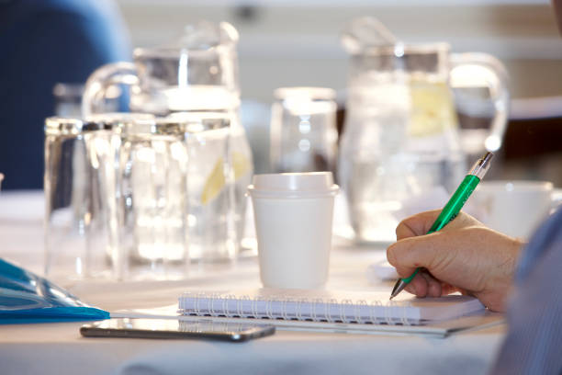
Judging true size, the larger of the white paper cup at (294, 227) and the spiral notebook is the spiral notebook.
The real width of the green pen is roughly 1.2 cm.
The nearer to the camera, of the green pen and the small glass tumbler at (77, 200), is the green pen.
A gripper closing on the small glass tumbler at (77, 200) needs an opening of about 5.4 cm.
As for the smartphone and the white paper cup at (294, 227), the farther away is the white paper cup.
